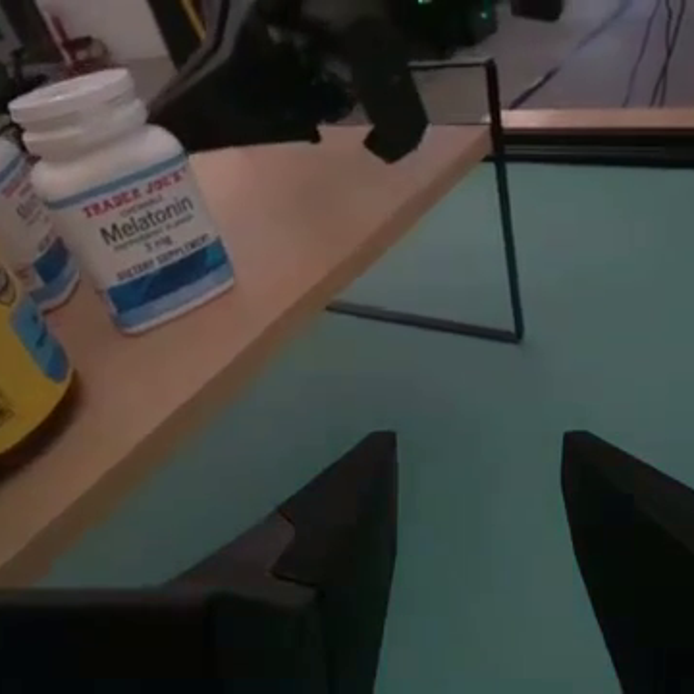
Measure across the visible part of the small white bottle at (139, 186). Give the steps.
True size ≈ 5.1 cm
Edge pixels: (55, 228), (188, 162)
Size in the image = √((188 - 55)² + (228 - 162)²) = 148 px
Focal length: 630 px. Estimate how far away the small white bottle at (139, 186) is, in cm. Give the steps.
Depth = focal length × true size / size in the image = 630 × 5.1 / 148 = 21.7 cm
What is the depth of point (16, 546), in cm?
16.3
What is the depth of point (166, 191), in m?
0.224
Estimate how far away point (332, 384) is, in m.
0.446
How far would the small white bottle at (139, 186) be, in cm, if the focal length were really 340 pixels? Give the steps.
Depth = focal length × true size / size in the image = 340 × 5.1 / 148 = 11.7 cm
